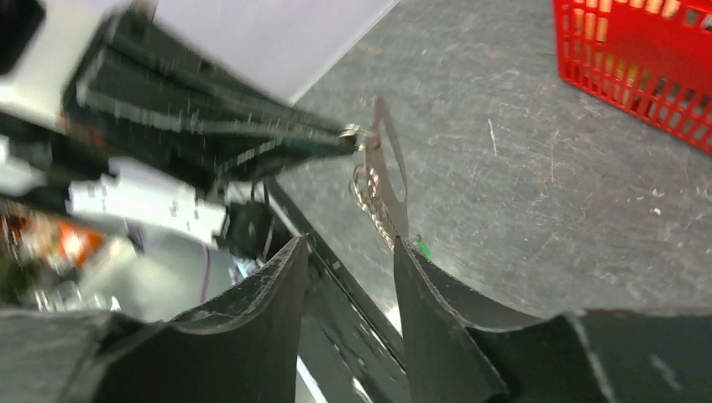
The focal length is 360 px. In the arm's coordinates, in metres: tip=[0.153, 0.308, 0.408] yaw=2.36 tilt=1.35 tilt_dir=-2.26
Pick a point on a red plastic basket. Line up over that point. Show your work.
Red plastic basket: pixel (634, 44)
Spot straight below the gripper: (467, 333)
Error right in the image ≈ 0.237 m
Error up in the image ≈ 0.275 m
Image right, in the arm's axes = (cos(yaw), sin(yaw)) = (cos(2.36), sin(2.36)) = (-0.710, 0.704)
Image up, in the arm's axes = (-sin(yaw), cos(yaw)) = (-0.704, -0.710)
Move = error right × image right + error up × image up = 0.237 × (-0.710, 0.704) + 0.275 × (-0.704, -0.710) = (-0.362, -0.028) m
Target = tip + move = (0.153, 0.308) + (-0.362, -0.028) = (-0.209, 0.280) m
Distance to move = √((-0.362)² + (-0.028)²) = 0.363 m
Lined up already (within 0.02 m)? 0.363 ≥ 0.02, so no
